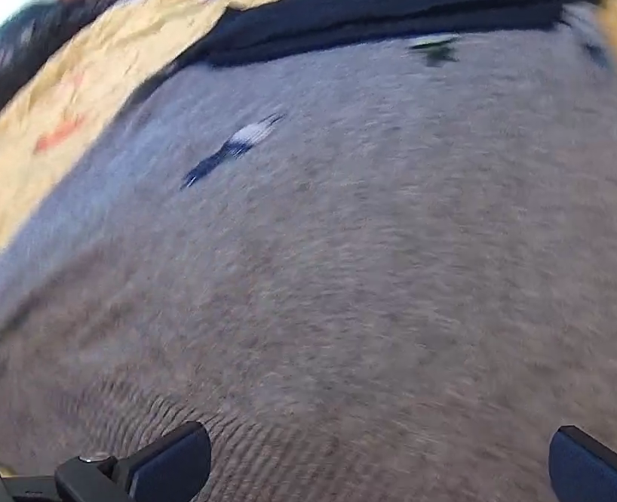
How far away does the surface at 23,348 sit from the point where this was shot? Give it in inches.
11.3
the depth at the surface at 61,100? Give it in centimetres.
65.8
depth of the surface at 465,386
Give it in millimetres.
171
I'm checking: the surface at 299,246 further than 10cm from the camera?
Yes.
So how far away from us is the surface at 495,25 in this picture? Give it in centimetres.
36.3
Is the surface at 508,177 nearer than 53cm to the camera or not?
Yes.
